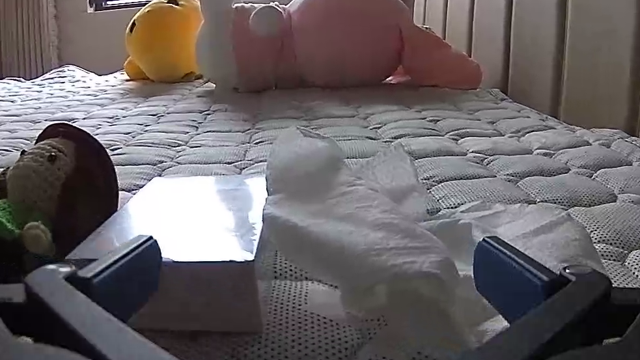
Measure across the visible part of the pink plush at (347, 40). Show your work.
Physical size ≈ 48.7 cm
Opposite edges: (202, 25), (461, 52)
Size in the image = √((461 - 202)² + (52 - 25)²) = 260 px
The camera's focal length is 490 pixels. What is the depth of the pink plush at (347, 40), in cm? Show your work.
Distance = focal length × physical size / size in the image = 490 × 48.7 / 260 = 91.8 cm
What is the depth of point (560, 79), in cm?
64.3
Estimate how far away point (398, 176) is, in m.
0.260
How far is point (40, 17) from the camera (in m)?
2.111
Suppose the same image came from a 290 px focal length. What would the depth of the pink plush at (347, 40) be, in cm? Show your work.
Distance = focal length × physical size / size in the image = 290 × 48.7 / 260 = 54.3 cm
